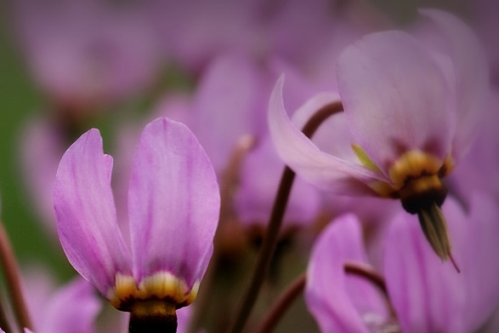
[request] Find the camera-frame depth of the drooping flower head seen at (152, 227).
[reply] 13.1 centimetres.
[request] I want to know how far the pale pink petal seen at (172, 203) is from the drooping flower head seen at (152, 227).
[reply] 0.3 centimetres.
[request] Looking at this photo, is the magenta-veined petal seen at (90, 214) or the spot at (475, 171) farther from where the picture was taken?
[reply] The spot at (475, 171).
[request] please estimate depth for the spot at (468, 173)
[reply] 17.7 centimetres.
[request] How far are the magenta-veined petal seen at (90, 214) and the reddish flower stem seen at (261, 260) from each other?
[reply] 1.8 centimetres.
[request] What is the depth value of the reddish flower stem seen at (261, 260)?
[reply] 14.0 centimetres.
